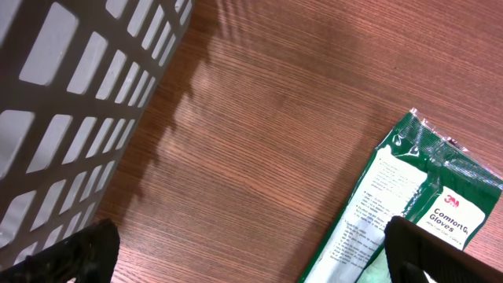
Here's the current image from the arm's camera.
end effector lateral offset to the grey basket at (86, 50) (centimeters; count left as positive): +6.6
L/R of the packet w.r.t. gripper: right
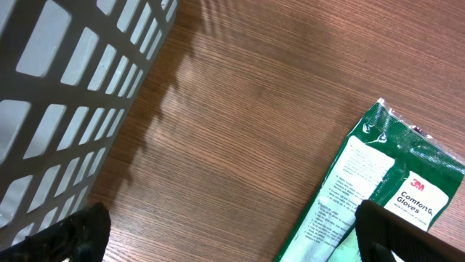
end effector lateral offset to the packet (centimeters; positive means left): -16.8
